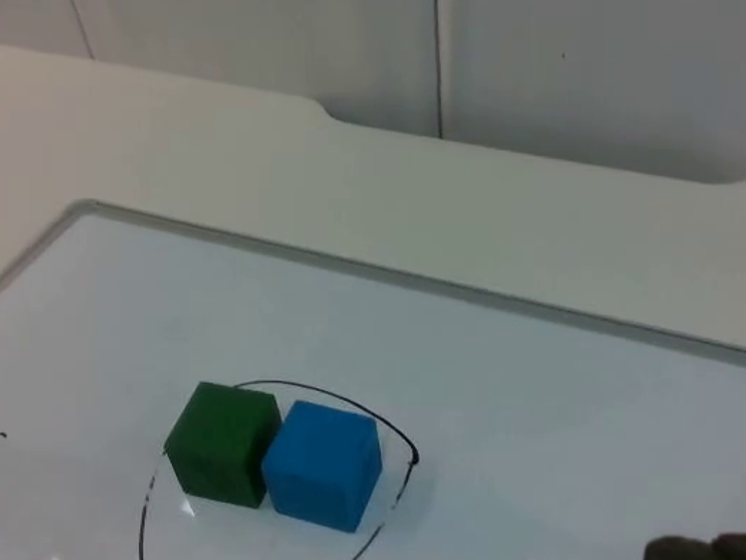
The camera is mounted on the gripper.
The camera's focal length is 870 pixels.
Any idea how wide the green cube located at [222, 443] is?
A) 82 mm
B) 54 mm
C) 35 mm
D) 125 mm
B)
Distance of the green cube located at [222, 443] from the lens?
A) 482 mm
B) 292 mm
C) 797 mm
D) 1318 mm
A)
